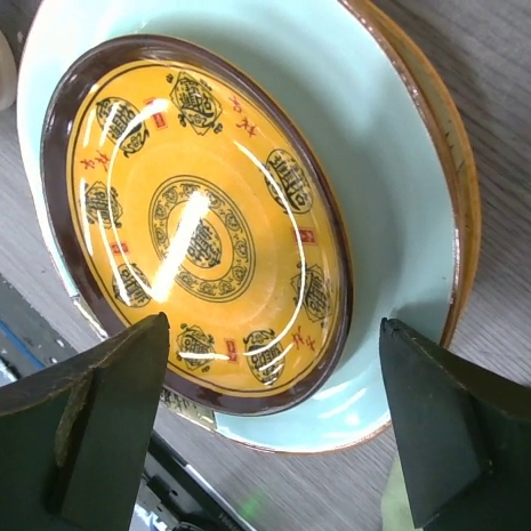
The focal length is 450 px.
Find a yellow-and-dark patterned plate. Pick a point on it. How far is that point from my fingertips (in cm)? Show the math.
Where the fingertips would meet: at (270, 327), depth ≈ 14.9 cm
Yellow-and-dark patterned plate: at (192, 206), depth ≈ 17.5 cm
Forward = object depth - fingertip depth = 17.5 - 14.9 = 2.6 cm
Right of the fingertips ≈ -3.1 cm
Down from the fingertips ≈ -4.4 cm
Total distance = √(forward² + right² + down²) = √(2.6² + (-3.1)² + (-4.4)²) = 6.0 cm
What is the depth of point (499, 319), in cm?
15.7
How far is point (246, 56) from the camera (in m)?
0.13
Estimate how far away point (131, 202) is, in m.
0.19
